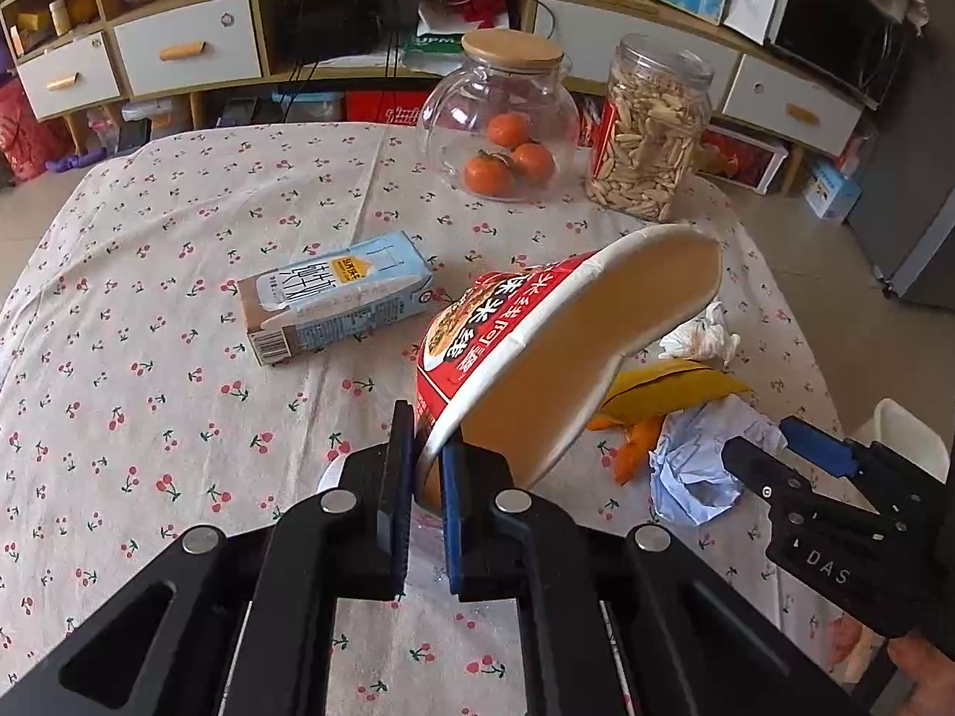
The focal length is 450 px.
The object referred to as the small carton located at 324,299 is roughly 116 mm long.
